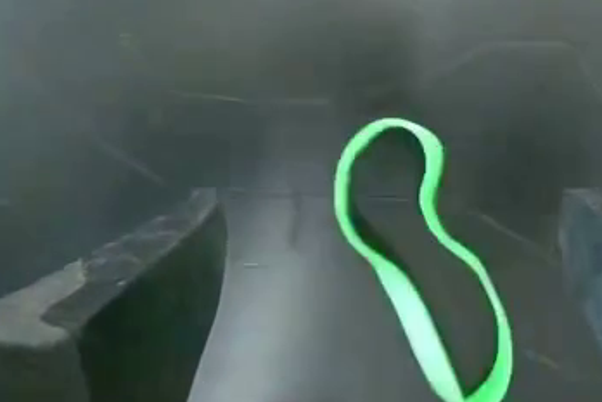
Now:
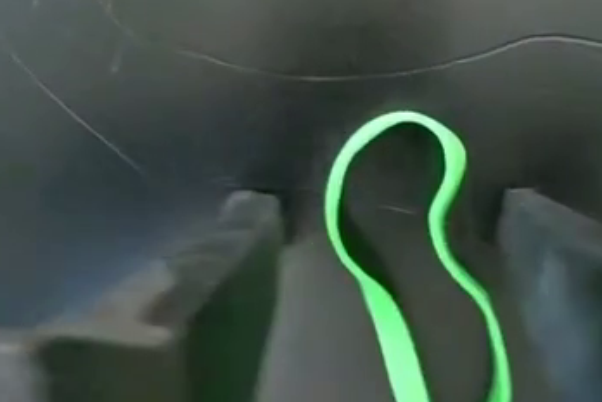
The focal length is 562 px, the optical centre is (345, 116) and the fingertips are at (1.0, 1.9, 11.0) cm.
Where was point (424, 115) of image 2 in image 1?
[405, 119]
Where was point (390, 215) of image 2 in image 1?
[388, 204]
